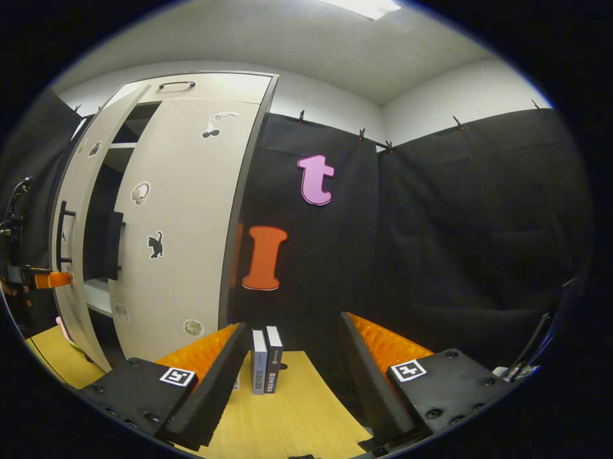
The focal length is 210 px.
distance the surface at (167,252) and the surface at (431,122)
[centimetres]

172.6

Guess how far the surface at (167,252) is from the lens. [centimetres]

31.0

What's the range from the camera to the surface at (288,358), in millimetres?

747

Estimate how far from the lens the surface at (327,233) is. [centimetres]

95.1

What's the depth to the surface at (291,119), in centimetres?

103.0

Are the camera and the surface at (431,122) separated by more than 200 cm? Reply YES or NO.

NO.

